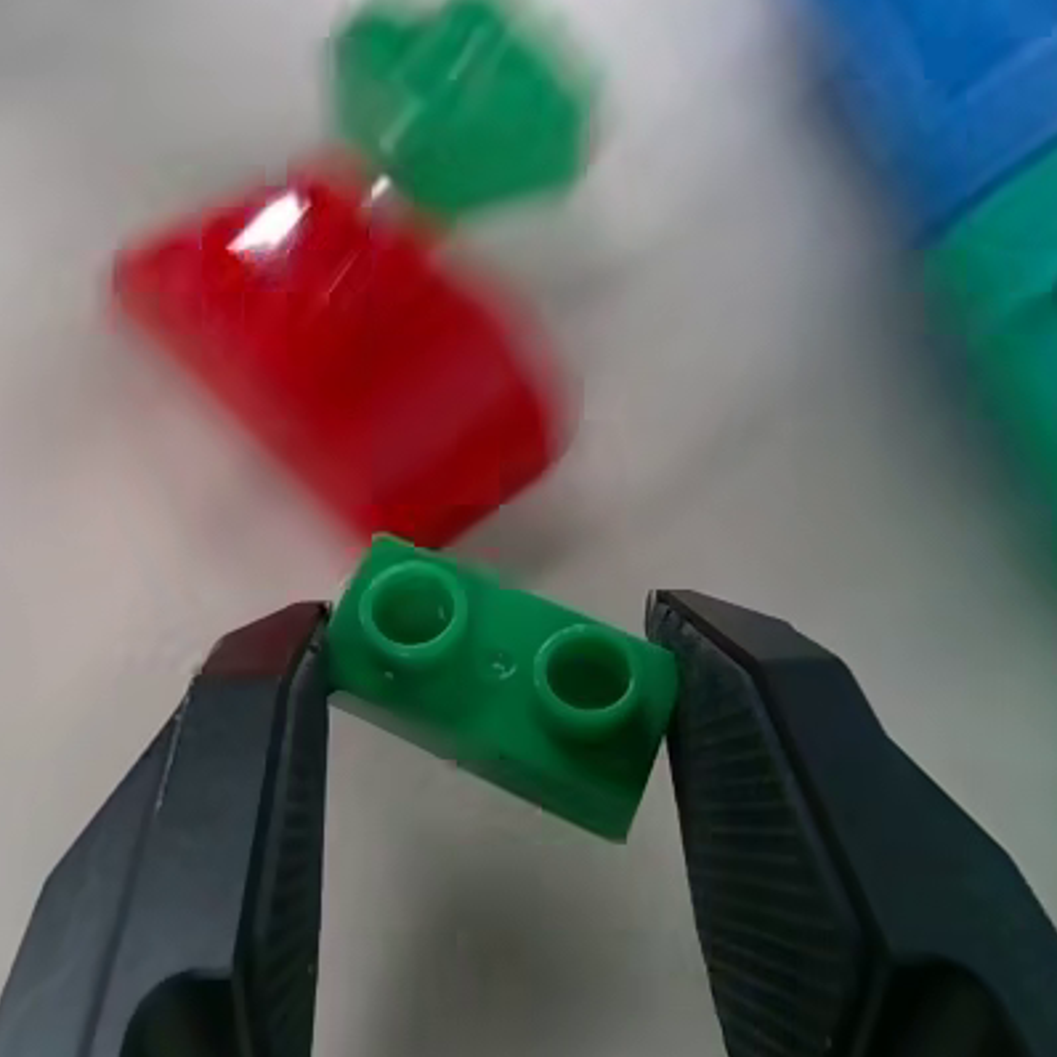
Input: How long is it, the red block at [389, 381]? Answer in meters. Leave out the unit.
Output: 0.054
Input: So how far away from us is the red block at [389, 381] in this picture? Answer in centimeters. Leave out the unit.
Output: 12.2
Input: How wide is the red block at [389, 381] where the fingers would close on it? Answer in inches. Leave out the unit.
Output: 1.2
